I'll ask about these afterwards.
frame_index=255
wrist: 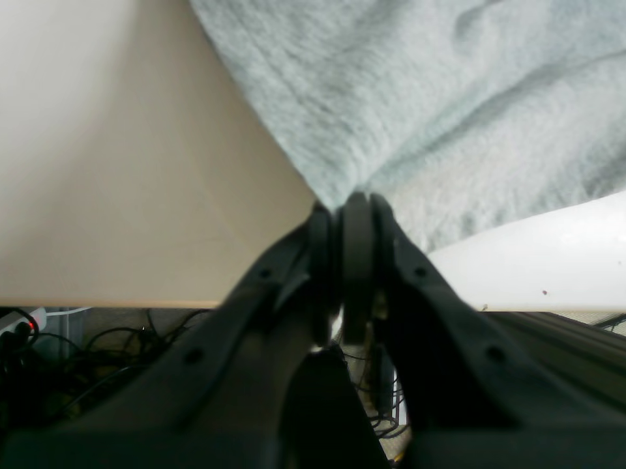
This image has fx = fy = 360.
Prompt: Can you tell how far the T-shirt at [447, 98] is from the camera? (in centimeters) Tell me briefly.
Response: I'd estimate 15.2 centimeters.

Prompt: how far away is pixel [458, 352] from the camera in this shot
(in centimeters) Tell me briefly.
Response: I'd say 6.1 centimeters.

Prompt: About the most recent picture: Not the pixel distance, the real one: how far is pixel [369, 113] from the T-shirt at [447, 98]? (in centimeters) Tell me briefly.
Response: Somewhere around 4.1 centimeters.

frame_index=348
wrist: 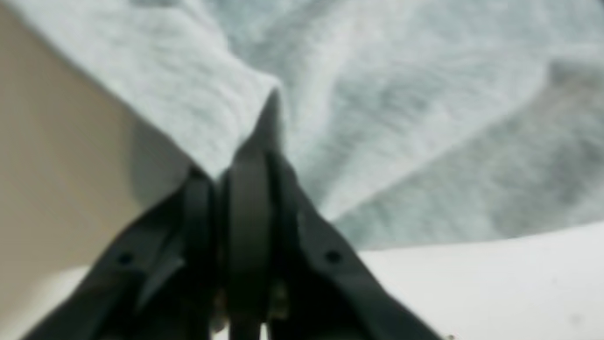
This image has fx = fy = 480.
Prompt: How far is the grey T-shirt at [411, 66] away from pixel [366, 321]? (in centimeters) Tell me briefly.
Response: Around 11.6 centimeters.

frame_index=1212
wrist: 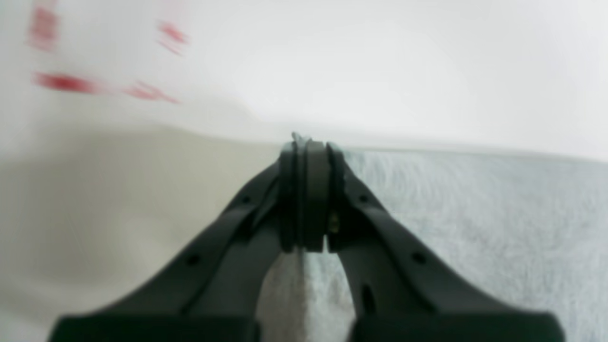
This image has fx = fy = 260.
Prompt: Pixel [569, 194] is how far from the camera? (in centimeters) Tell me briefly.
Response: 19.2 centimeters or so.

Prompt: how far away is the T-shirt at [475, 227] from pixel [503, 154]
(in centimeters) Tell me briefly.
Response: ~6.1 centimeters

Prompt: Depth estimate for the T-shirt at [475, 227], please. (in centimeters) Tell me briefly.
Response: 18.2 centimeters or so.

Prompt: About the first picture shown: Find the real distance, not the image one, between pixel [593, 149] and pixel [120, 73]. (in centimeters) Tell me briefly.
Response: About 23.0 centimeters.

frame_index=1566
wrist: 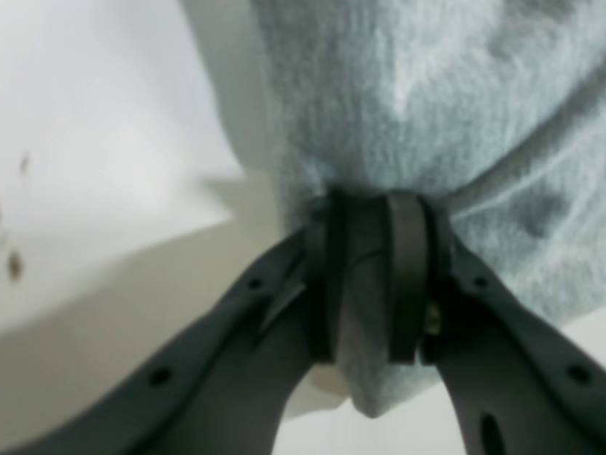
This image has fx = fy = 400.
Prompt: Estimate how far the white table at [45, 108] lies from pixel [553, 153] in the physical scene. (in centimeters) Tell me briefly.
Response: Looks like 14.5 centimeters.

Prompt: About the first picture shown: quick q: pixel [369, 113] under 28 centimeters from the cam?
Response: yes

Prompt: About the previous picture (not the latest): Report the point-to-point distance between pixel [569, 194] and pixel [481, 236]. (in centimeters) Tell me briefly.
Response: The distance is about 8.0 centimeters.

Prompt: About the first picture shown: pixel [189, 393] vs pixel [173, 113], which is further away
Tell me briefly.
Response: Looks like pixel [173, 113].

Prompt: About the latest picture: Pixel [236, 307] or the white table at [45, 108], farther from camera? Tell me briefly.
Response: The white table at [45, 108] is further away.

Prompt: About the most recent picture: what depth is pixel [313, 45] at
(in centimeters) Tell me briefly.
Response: Depth: 10.4 centimeters.

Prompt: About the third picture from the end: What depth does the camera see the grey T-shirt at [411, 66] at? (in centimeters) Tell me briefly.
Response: I'd say 16.8 centimeters.

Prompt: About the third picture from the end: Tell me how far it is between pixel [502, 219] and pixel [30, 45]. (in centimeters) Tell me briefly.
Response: It's about 17.1 centimeters.

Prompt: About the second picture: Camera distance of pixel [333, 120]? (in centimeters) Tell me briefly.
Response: Around 15.5 centimeters.

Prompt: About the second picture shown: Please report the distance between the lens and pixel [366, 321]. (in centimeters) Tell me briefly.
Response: About 7.0 centimeters.

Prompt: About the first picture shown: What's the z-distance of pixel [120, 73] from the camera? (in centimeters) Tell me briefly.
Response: Its depth is about 17.5 centimeters.

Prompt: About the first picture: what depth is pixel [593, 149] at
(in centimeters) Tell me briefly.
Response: Maybe 16.1 centimeters.

